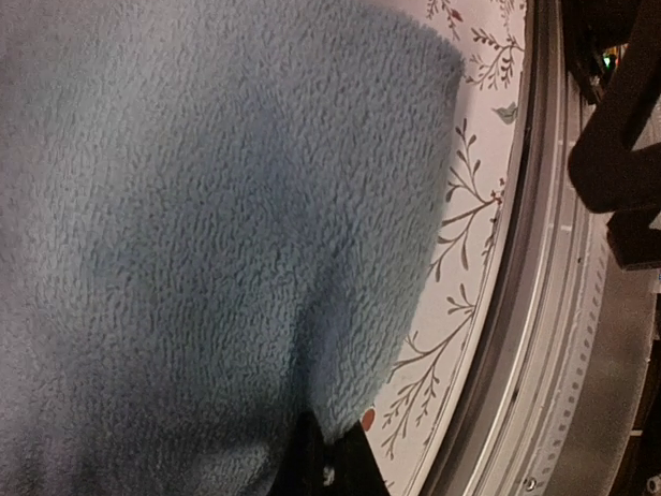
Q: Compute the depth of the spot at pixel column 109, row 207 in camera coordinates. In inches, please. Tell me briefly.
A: About 2.6 inches.
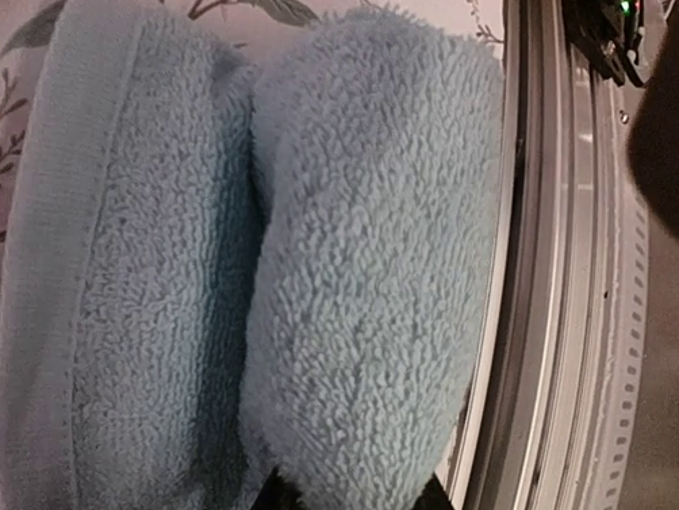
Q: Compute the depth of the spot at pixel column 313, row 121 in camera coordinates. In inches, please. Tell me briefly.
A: About 2.8 inches.
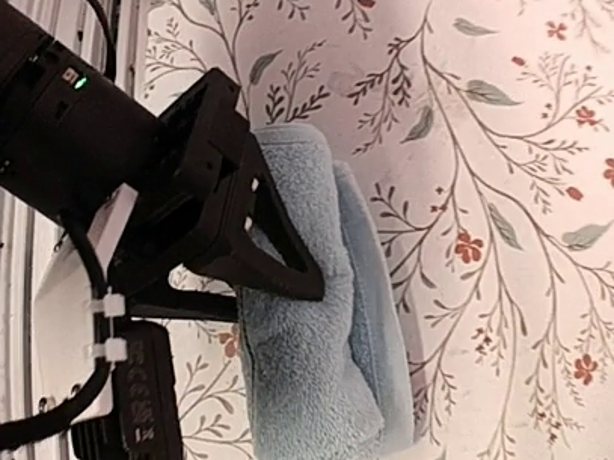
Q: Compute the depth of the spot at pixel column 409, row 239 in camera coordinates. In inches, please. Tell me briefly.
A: About 10.4 inches.
